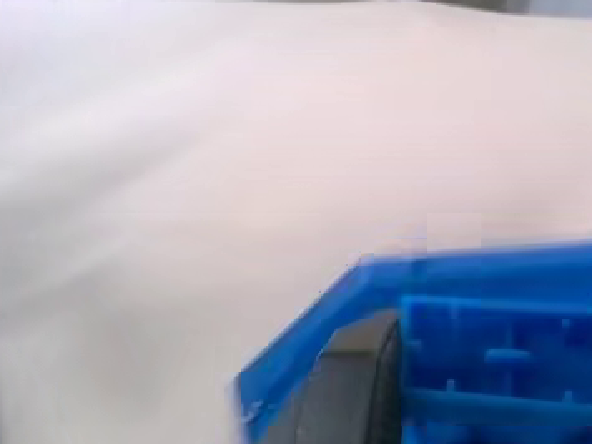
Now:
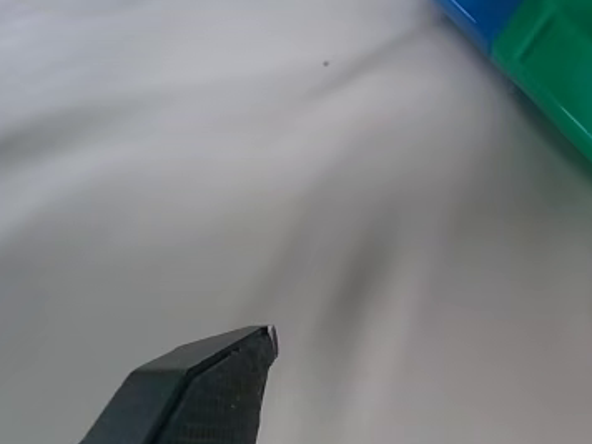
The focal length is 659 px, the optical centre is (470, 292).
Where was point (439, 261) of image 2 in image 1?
out of view
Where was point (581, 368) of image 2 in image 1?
out of view
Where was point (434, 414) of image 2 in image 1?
out of view
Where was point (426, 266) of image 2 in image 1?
out of view
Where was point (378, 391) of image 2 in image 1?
out of view
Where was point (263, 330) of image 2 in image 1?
on the gripper
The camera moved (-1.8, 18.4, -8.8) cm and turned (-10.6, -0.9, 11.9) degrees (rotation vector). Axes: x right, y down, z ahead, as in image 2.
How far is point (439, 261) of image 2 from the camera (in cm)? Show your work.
Match in image 1: out of view, so can't triangulate
Depth ≈ 22.2 cm
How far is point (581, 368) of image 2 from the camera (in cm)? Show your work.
Match in image 1: out of view, so can't triangulate
Depth ≈ 19.7 cm
